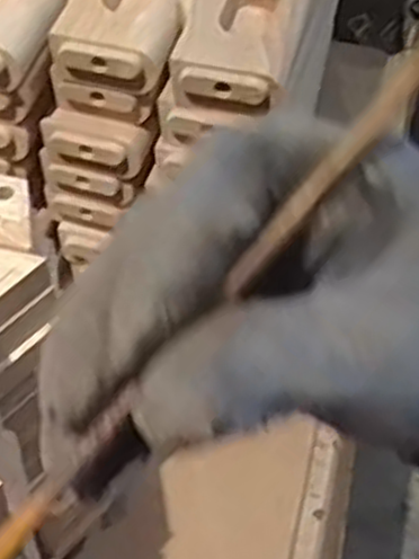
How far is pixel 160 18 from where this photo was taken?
508mm

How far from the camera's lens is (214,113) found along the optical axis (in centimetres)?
48.7

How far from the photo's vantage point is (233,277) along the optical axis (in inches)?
6.73

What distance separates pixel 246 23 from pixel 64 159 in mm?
142

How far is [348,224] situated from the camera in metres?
0.177

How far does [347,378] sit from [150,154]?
376 mm

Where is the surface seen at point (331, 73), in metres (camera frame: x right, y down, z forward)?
(0.131, -0.222, 0.943)

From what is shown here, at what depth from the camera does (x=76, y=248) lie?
602 mm

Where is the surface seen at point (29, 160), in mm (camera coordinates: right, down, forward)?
(-116, -77, 559)

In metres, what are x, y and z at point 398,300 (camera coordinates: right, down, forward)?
(0.038, 0.004, 0.181)

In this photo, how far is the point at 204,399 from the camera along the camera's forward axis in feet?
0.515

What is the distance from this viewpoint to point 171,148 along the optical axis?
51.8 cm

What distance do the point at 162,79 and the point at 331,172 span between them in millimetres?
346

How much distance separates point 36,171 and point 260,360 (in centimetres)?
43.7

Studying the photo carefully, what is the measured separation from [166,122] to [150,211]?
13.37 inches

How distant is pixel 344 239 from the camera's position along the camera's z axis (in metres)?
0.179

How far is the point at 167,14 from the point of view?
0.510 metres
